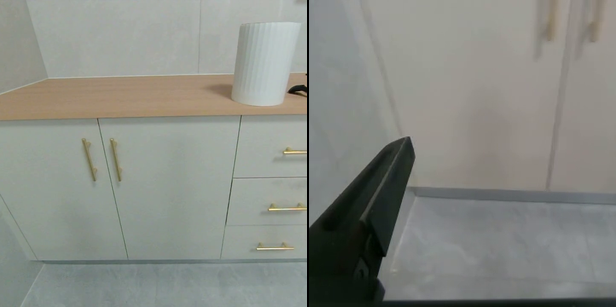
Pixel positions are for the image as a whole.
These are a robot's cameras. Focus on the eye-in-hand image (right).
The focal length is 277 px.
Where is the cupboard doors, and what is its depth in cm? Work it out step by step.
Location: (480, 94)
Endpoints: (394, 95), (557, 95)
Size in pixels = 557 - 394 = 163 px
Real size ~ 37.2 cm
Distance from the camera = focal length * real size / size in pixels = 277 * 37.2 / 163 = 63.2 cm
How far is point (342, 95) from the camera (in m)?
0.530
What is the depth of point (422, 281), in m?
0.720
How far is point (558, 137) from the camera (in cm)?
68.8
